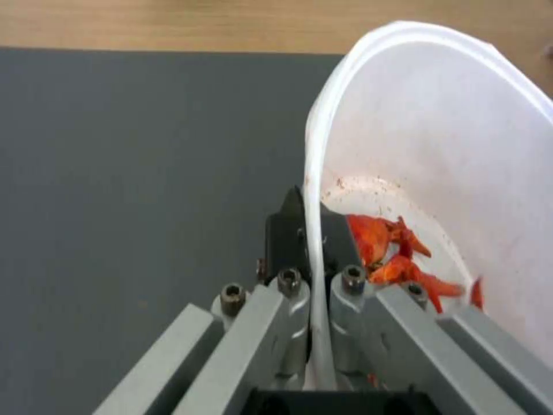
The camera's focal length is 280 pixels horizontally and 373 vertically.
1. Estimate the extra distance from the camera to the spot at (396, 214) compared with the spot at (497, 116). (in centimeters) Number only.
3.7
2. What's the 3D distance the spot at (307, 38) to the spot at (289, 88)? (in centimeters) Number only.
10.2
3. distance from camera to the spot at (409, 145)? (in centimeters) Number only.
21.3
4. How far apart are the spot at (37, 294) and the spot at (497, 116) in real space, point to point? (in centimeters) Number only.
33.2
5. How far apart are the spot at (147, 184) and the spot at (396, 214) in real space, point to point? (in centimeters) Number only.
21.4
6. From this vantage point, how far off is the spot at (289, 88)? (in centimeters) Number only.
34.7
